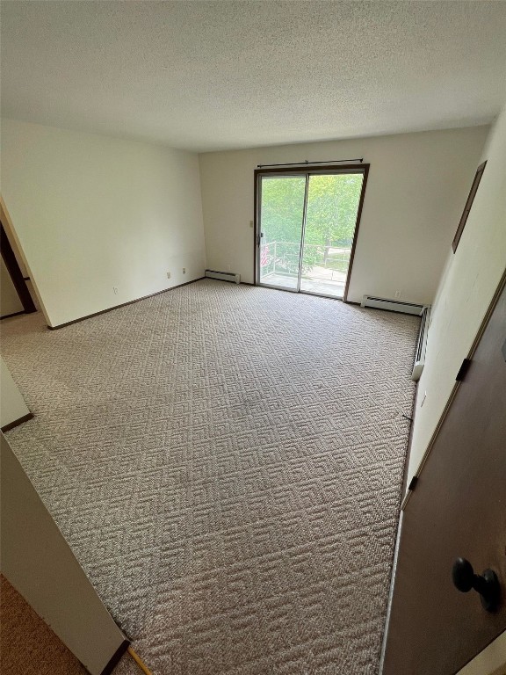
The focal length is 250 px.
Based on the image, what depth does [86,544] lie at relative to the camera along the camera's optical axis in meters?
1.25

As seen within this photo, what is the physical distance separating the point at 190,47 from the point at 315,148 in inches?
112

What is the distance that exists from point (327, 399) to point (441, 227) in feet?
9.15

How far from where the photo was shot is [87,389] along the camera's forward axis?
7.42 feet

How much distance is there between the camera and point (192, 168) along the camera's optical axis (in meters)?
4.51

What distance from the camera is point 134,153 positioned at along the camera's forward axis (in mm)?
3596

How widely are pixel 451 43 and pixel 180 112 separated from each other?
198cm

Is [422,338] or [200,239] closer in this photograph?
[422,338]

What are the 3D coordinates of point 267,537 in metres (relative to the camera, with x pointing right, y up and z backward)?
(0.07, -1.00, -1.28)

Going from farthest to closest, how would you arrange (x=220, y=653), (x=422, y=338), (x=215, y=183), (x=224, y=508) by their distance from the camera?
(x=215, y=183)
(x=422, y=338)
(x=224, y=508)
(x=220, y=653)

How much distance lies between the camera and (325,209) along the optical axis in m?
3.96

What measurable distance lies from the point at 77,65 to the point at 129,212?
2471 millimetres

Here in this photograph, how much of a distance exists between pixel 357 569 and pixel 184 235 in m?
4.94

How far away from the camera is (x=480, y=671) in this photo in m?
0.39

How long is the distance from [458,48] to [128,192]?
12.3ft

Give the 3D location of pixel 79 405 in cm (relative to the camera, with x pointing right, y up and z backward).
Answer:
(-142, -56, -209)

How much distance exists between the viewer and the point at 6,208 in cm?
263

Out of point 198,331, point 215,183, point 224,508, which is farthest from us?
point 215,183

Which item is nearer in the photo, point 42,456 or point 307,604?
point 307,604

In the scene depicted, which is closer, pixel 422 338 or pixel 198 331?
pixel 422 338

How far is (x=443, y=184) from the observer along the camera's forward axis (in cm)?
304

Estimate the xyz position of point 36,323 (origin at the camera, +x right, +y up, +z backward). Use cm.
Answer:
(-293, 18, -344)

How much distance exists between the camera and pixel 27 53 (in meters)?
1.32
